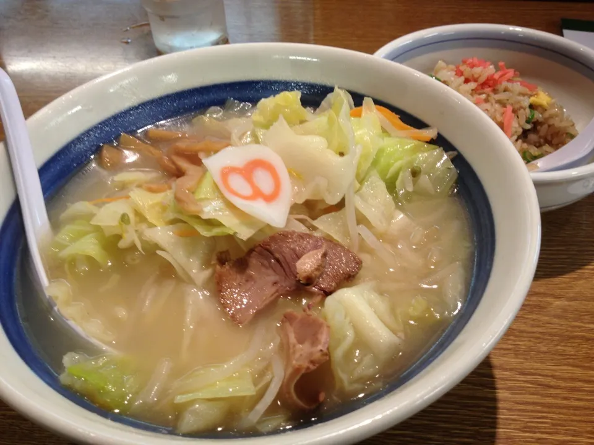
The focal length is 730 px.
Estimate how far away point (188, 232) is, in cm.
30.5
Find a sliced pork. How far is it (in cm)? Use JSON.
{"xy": [281, 271], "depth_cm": 29.8}
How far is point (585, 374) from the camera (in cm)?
29.8
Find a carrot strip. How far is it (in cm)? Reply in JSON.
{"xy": [395, 123], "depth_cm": 33.9}
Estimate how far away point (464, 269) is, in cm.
29.6
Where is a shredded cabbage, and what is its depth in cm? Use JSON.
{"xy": [357, 336], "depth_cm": 27.5}
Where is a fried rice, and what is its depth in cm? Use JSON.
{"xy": [511, 104], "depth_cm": 40.9}
